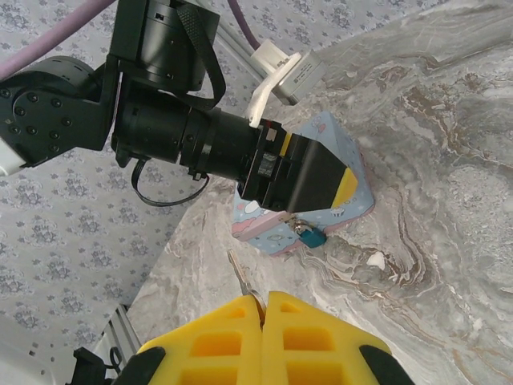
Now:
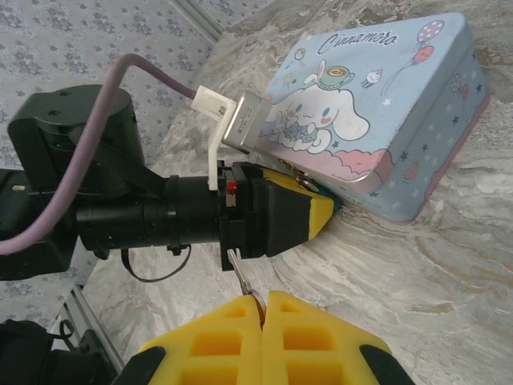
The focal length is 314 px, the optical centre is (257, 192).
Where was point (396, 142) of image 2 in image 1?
moved
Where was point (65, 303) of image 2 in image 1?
[110, 321]
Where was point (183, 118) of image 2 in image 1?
hidden
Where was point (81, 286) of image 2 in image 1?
[125, 307]
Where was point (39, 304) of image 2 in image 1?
[88, 320]
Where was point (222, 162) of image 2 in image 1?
moved
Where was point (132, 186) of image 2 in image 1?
moved
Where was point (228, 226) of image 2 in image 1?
moved
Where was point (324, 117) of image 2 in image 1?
moved
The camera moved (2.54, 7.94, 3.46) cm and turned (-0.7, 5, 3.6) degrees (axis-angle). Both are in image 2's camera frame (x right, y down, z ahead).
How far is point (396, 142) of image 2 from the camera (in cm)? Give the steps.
Same point in image 1: it moved, so can't triangulate
Depth ≈ 19.0 cm
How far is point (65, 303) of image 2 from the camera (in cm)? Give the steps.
Same point in image 1: (110, 321)
Lens distortion: small
Without the rotation = (110, 321) rotated by (0.7, -5, -3.6) degrees = (85, 332)
Shift in y = 332 - 303 = 29 px
Pixels from centre = 332 - 192 = 140 px
Depth = (focal length * move down - pixels from centre * move ahead) / shift = (314 * 7.94 - 140 * 3.46) / 29 = (2493.16 - 484.4) / 29 = 2008.76 / 29 = 69.3 cm
